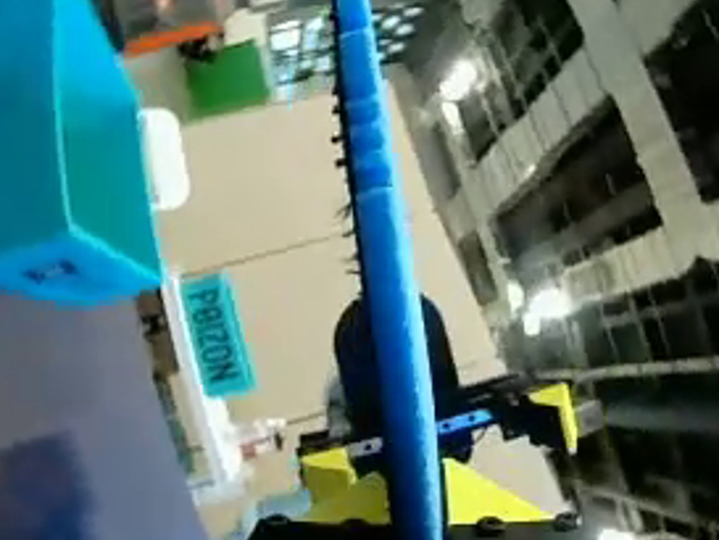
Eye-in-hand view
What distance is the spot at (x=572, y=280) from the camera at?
5.82 m
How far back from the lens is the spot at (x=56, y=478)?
0.51 m
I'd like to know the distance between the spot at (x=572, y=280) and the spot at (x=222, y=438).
4.90 m
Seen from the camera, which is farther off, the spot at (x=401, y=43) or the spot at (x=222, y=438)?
the spot at (x=401, y=43)
